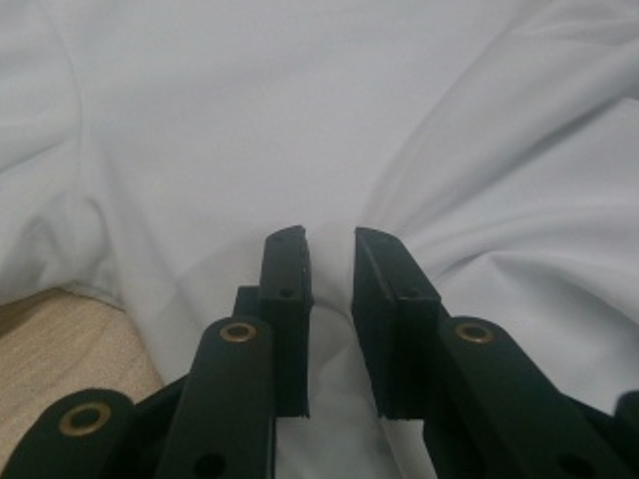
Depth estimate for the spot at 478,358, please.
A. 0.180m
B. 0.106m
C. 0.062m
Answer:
C.
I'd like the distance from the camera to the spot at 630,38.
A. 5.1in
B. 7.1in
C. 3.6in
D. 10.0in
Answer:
B.
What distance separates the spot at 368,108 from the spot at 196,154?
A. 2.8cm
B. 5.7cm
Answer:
B.
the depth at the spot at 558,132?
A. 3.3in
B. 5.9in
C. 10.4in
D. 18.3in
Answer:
B.
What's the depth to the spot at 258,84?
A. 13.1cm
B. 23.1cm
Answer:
A.
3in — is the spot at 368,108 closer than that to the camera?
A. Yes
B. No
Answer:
B.
